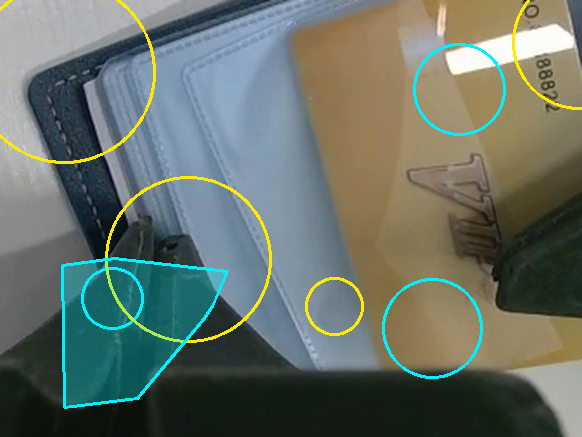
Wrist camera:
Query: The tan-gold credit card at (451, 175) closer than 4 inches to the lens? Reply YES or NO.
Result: NO
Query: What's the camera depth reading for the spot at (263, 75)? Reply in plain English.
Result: Roughly 5.6 inches from the viewpoint.
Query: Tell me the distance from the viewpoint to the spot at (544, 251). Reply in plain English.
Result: Depth: 5.2 inches.
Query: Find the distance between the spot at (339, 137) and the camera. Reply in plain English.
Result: Somewhere near 5.7 inches.
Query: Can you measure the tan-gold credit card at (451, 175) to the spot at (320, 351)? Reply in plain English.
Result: It comes to 2.1 inches.
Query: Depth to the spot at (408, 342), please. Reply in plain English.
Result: Roughly 6.1 inches.
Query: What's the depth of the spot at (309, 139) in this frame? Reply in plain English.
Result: Approximately 5.9 inches.
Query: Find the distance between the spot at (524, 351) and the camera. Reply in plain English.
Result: 6.0 inches from the camera.
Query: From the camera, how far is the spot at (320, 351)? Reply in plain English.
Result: Around 6.6 inches.
